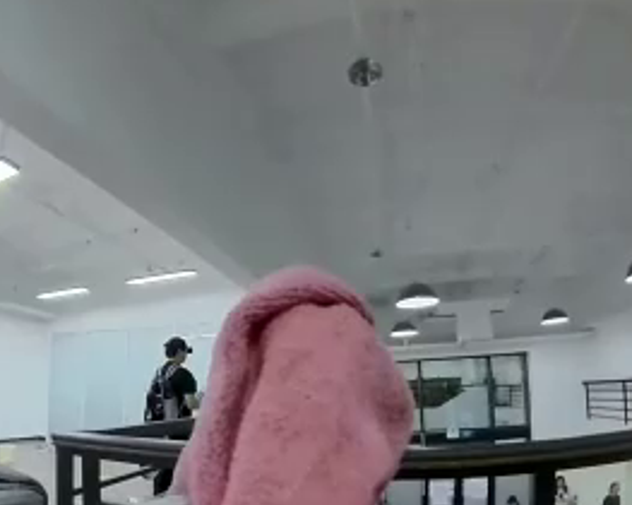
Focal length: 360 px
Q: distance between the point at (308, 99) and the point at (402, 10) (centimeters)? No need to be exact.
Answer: 108 cm.
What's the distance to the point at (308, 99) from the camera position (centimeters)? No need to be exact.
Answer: 318 cm.
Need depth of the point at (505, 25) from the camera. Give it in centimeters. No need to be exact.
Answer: 251 cm.
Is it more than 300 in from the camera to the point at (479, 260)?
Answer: No.
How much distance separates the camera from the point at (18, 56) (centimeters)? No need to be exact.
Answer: 93 cm.
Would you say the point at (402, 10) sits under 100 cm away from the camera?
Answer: No.
